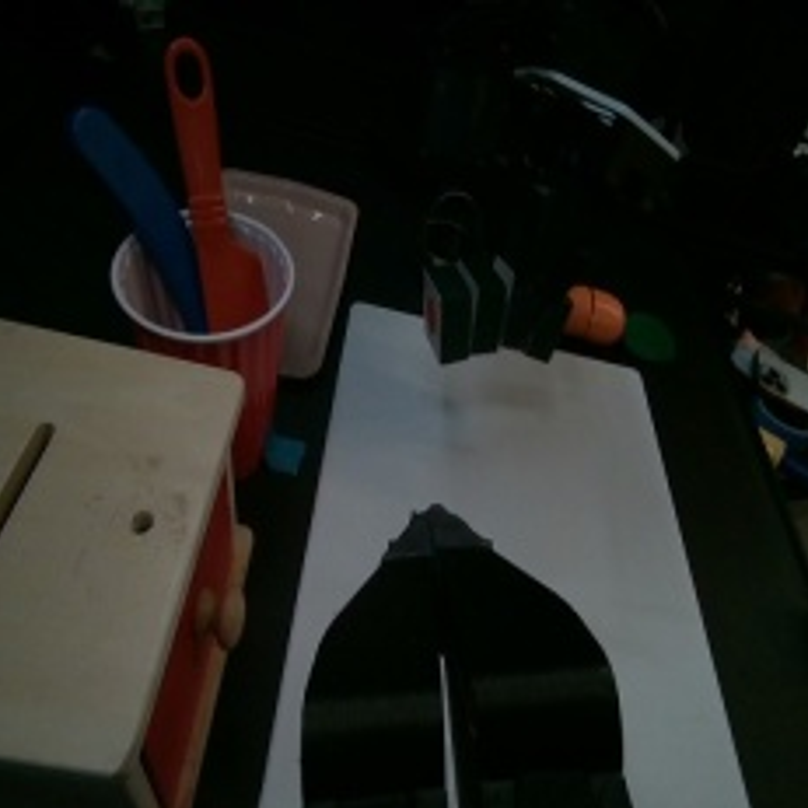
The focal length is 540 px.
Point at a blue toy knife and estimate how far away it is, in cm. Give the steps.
Pixel: (162, 236)
Opposite edges: (133, 226), (172, 203)
Apparent span = sqrt((172 - 133)^2 + (226 - 203)^2) = 45 px
Physical span ≈ 2.3 cm
Distance = focal length * physical span / apparent span = 540 * 2.3 / 45 = 27.6 cm
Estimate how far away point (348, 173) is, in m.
0.599
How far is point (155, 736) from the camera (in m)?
0.202
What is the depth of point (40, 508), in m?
0.199
